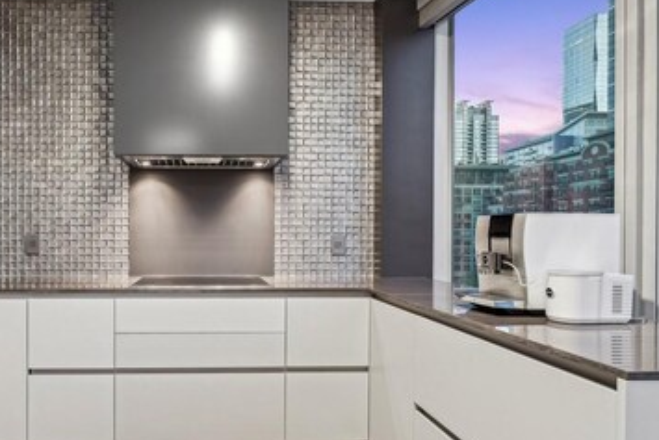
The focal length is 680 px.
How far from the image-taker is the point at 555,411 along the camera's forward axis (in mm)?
1598

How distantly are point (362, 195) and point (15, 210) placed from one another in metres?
1.96

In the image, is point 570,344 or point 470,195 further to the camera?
point 470,195

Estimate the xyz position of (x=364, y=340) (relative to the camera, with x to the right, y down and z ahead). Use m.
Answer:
(0.16, 0.58, 3.26)

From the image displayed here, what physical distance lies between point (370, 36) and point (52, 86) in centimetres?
180

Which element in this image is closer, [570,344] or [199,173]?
[570,344]

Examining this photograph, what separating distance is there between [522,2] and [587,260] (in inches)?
59.1

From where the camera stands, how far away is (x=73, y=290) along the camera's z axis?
2980mm

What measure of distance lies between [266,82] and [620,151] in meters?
1.58

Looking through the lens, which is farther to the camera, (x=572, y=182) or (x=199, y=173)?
(x=199, y=173)

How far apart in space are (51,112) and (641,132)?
2.82 metres

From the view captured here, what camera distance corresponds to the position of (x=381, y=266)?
3813mm

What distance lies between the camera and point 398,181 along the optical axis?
12.6 ft

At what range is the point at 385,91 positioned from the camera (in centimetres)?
385

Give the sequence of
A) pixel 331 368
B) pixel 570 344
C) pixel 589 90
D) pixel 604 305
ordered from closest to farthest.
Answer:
1. pixel 570 344
2. pixel 604 305
3. pixel 589 90
4. pixel 331 368

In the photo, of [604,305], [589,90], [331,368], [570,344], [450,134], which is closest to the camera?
[570,344]

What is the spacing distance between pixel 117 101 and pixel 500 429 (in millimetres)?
2225

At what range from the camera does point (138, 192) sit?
371 centimetres

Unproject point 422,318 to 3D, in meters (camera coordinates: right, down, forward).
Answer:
(0.33, 0.36, 2.51)

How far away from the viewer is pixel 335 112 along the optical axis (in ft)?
12.7

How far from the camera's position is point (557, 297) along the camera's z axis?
206cm

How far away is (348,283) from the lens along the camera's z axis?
146 inches

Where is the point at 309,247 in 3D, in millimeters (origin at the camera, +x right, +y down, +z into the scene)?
(-124, 160, 3864)
